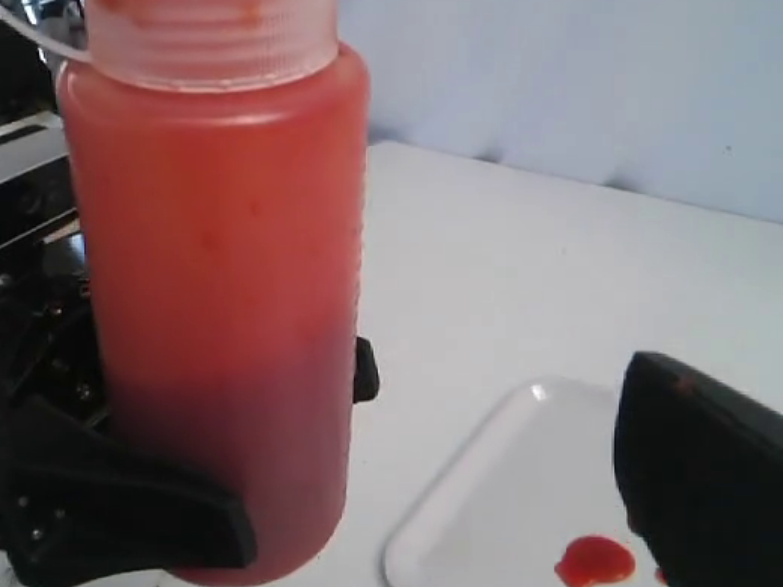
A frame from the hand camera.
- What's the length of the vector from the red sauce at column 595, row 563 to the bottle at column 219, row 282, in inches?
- 13.3 inches
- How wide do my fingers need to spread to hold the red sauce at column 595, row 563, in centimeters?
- 2.6 centimeters
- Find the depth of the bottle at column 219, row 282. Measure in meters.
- 0.155 meters
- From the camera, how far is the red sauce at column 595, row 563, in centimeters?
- 39.6 centimeters
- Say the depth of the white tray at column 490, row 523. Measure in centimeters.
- 43.8 centimeters
